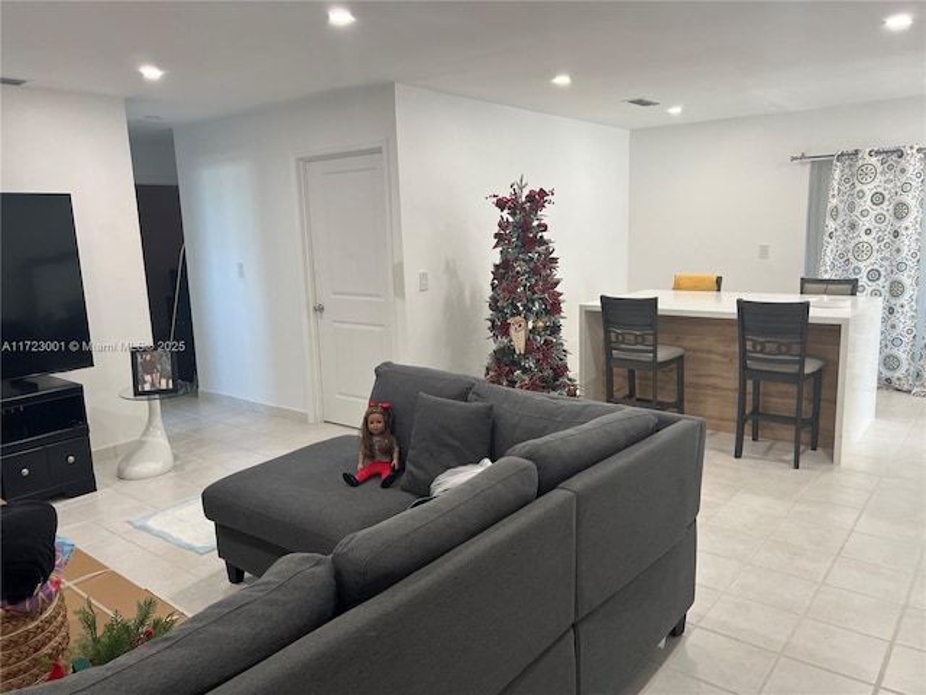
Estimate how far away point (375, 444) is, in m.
2.932
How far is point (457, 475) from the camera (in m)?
2.508
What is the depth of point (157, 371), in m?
4.410
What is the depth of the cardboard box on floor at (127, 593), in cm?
217.0
